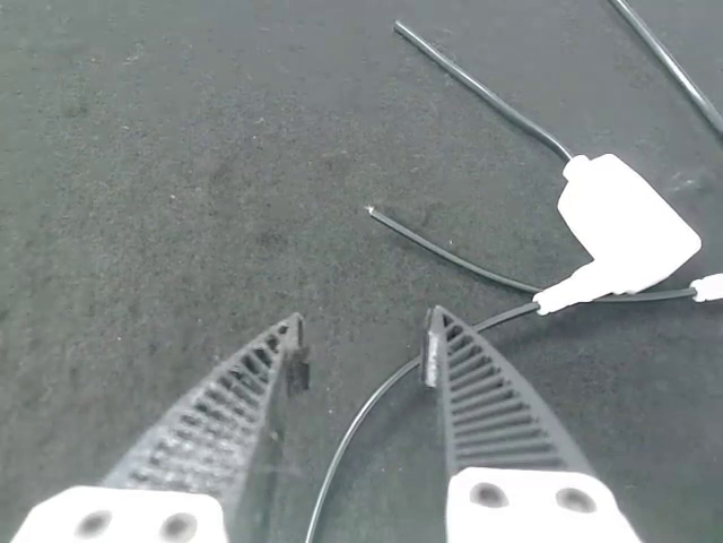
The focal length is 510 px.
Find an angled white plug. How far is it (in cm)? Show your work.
Location: (636, 238)
Edges: (591, 160), (622, 293)
Size in the image = sqrt((622 - 591)**2 + (293 - 160)**2) = 137 px
True size ~ 5.4 cm
Depth = focal length * true size / size in the image = 510 * 5.4 / 137 = 20.1 cm
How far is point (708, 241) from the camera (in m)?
0.206
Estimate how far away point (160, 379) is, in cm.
19.0
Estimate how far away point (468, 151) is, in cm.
23.4
